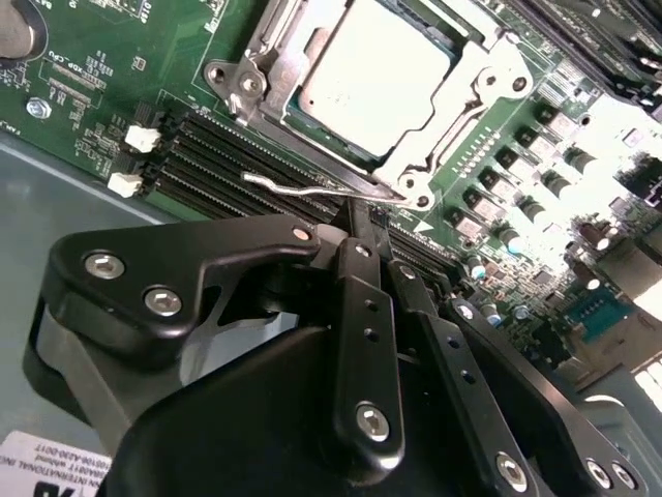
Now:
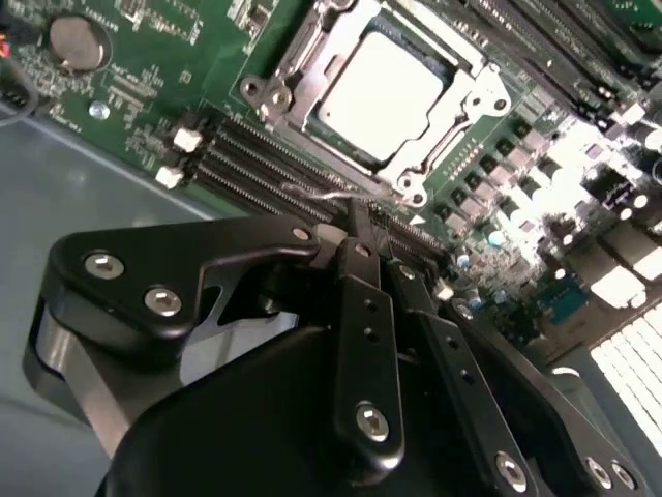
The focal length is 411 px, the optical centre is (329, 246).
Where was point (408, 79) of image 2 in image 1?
[406, 55]
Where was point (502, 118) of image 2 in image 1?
[522, 101]
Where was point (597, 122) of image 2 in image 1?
[640, 100]
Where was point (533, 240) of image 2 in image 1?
[559, 246]
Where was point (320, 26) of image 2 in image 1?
out of view
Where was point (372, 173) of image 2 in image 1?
[368, 172]
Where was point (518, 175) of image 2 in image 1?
[542, 169]
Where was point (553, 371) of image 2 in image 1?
[588, 398]
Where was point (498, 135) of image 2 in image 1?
[517, 121]
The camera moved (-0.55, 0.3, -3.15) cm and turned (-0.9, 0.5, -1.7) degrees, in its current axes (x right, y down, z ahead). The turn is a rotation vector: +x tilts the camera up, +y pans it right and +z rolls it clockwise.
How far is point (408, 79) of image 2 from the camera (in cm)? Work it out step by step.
Match in image 1: (406, 55)
Lens distortion: small
With the camera's turn undone = (406, 55) rotated by (0.9, -0.5, 1.7) degrees = (409, 50)
Disparity in y = 50 - 79 = -29 px
Pixels from centre = 50 - 246 = -196 px
Depth = (focal length * move down - pixels from centre * move ahead) / disparity = (411 * 0.3 - (-196) * (-3.15)) / (-29) = (123.3 - 617.4) / (-29) = -494.1 / (-29) = 17.0 cm
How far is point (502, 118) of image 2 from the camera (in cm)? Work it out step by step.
Match in image 1: (522, 101)
Lens distortion: small
With the camera's turn undone = (522, 101) rotated by (0.9, -0.5, 1.7) degrees = (523, 100)
Disparity in x = 523 - 502 = 21 px
Pixels from centre = 523 - 329 = 194 px
Depth = (focal length * move right - pixels from centre * move ahead) / disparity = (411 * (-0.55) - 194 * (-3.15)) / 21 = (-226.05 - (-611.1)) / 21 = 385.05 / 21 = 18.3 cm
